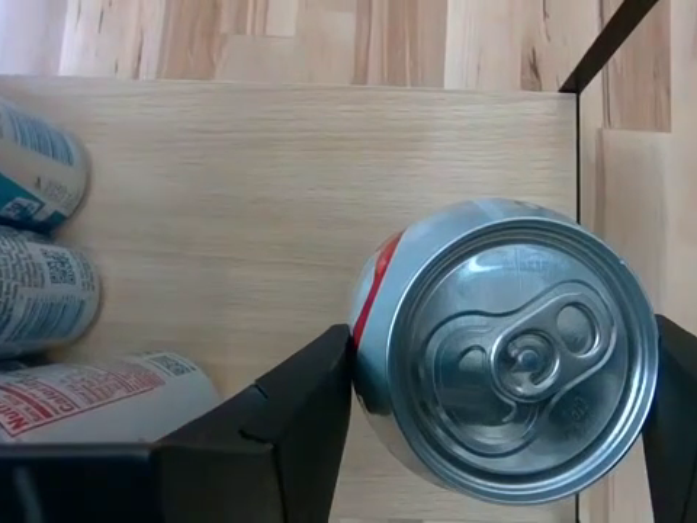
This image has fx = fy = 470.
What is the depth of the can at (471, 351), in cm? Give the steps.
Real size ≈ 5.6 cm
Edges: (357, 351), (657, 351)
Apparent size = 657 − 357 = 300 px
Distance from the camera = focal length × real size / apparent size = 470 × 5.6 / 300 = 8.8 cm
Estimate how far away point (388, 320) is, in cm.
8.8
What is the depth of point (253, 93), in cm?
22.2
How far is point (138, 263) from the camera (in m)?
0.212
